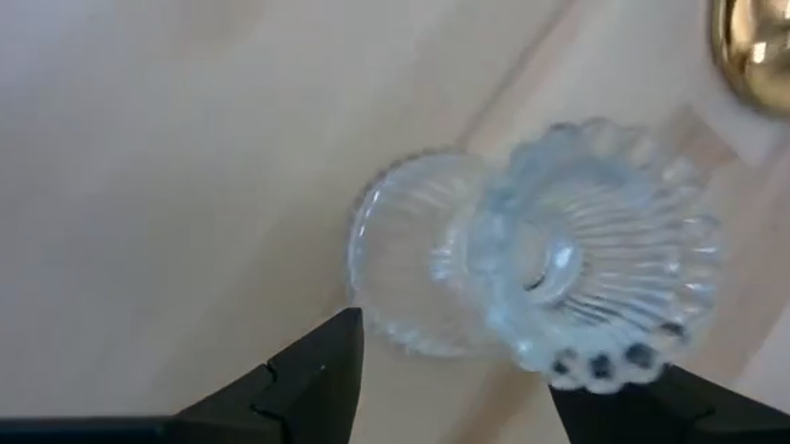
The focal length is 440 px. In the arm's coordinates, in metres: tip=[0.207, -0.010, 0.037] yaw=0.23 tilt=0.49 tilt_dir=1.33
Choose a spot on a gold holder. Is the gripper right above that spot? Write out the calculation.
Gold holder: pixel (779, 38)
Going straight down, the gripper lands at: (411, 315)
Offset right in the image ≈ 0.146 m
Offset up in the image ≈ 0.109 m
Image right, in the arm's axes = (cos(yaw), sin(yaw)) = (cos(0.23), sin(0.23)) = (0.974, 0.228)
Image up, in the arm's axes = (-sin(yaw), cos(yaw)) = (-0.228, 0.974)
Move = offset right × image right + offset up × image up = 0.146 × (0.974, 0.228) + 0.109 × (-0.228, 0.974) = (0.117, 0.139) m
New position = tip + move = (0.207, -0.010) + (0.117, 0.139) = (0.324, 0.129) m
Length of the move = √(0.117² + 0.139²) = 0.182 m
Lined up (within 0.02 m)? 0.182 ≥ 0.02, so no
